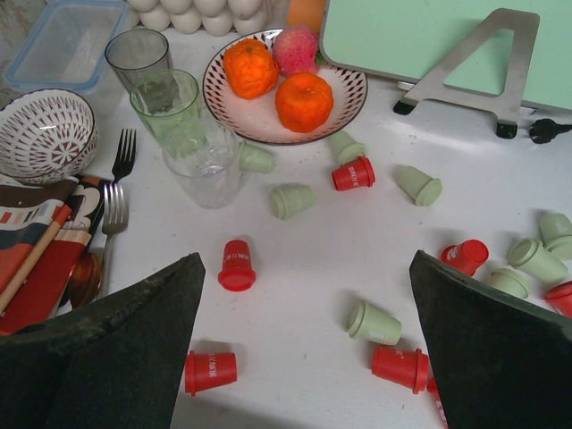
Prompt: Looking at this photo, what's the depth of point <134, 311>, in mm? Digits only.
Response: 91

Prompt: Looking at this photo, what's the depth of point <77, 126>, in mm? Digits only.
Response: 411

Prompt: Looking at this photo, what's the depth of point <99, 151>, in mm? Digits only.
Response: 427

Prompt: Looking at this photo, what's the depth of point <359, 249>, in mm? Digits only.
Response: 368

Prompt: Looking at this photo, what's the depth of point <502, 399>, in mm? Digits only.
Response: 80

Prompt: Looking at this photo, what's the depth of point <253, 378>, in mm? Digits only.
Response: 310

